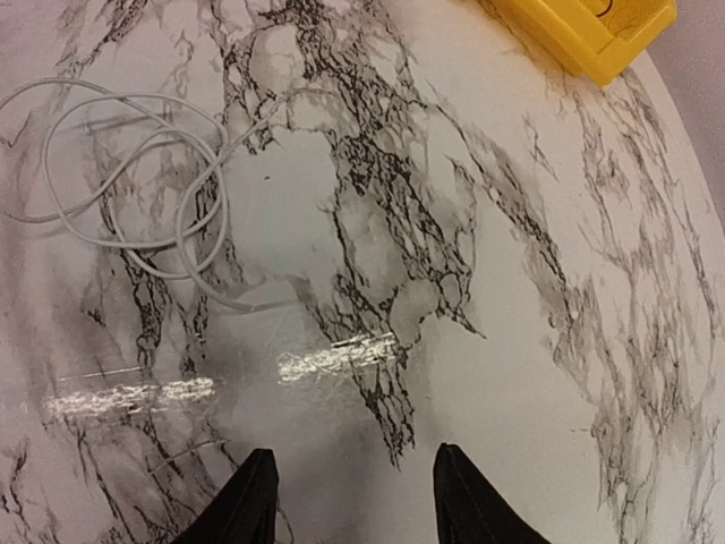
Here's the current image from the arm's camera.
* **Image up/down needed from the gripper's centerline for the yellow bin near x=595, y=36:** up
